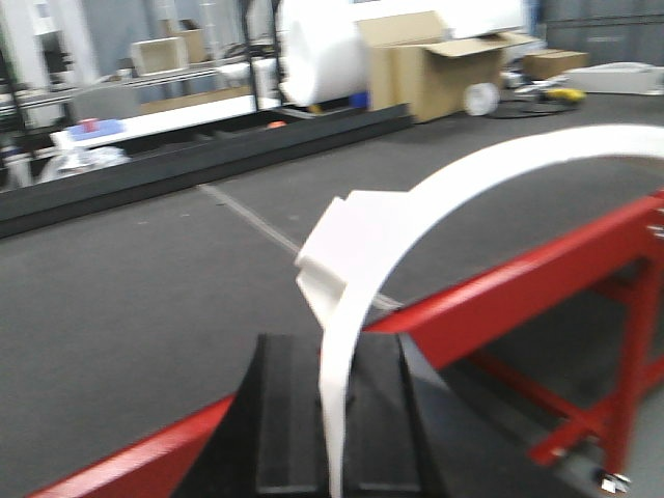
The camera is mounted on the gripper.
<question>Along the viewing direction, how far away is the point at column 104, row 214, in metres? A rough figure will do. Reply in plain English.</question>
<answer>Seen from the camera, the point at column 104, row 214 lies at a depth of 1.32 m.</answer>
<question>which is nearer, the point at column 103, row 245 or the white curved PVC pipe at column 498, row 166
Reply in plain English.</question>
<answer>When the point at column 103, row 245 and the white curved PVC pipe at column 498, row 166 are compared by distance to the camera, the closer is the white curved PVC pipe at column 498, row 166.</answer>
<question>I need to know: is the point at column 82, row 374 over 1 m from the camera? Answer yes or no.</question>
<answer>no</answer>
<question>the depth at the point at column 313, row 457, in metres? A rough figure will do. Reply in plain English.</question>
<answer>The z-distance from the camera to the point at column 313, row 457 is 0.08 m.</answer>
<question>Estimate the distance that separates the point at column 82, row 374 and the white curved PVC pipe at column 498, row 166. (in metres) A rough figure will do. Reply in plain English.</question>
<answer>The direct distance between the point at column 82, row 374 and the white curved PVC pipe at column 498, row 166 works out to 0.70 m.</answer>
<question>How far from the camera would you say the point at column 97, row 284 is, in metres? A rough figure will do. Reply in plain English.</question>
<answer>From the lens, the point at column 97, row 284 is about 0.94 m away.</answer>
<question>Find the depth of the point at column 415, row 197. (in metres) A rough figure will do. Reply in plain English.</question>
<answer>The distance between the lens and the point at column 415, row 197 is 0.12 m.</answer>
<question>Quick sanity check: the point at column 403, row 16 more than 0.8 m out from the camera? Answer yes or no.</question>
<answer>yes</answer>
